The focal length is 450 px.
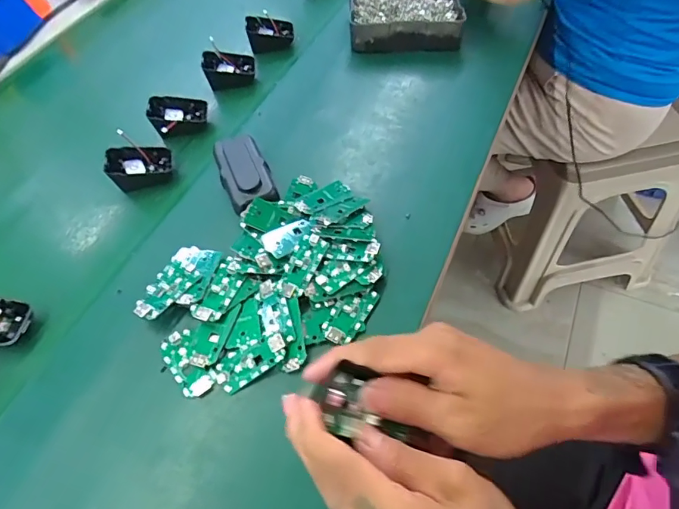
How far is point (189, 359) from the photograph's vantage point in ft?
1.36

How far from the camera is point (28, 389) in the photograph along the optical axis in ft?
1.37

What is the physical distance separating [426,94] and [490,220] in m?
0.60

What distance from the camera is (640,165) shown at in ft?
2.64

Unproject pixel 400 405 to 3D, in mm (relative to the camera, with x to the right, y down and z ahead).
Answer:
(35, 84, 257)

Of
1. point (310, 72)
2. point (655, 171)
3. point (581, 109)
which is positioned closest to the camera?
point (310, 72)

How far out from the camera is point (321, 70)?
631 millimetres

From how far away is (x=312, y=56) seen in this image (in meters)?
0.65

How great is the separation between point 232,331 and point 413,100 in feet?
1.19

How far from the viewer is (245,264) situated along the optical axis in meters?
0.45

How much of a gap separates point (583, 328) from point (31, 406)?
1.13 m

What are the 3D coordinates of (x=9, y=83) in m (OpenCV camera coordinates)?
(-0.524, -0.275, 0.743)

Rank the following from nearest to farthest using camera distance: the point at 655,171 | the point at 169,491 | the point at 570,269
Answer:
the point at 169,491 → the point at 655,171 → the point at 570,269

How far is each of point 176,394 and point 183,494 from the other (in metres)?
0.08

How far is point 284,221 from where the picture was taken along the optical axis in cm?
47.4

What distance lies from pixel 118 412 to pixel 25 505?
8.0 cm

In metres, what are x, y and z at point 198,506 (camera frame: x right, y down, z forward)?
(-0.105, 0.190, 0.363)

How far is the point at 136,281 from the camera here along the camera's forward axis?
46.7cm

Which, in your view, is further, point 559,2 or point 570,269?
point 570,269

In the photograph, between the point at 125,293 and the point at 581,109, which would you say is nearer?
the point at 125,293

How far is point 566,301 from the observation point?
1.15 meters

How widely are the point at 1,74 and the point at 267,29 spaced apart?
0.41 meters
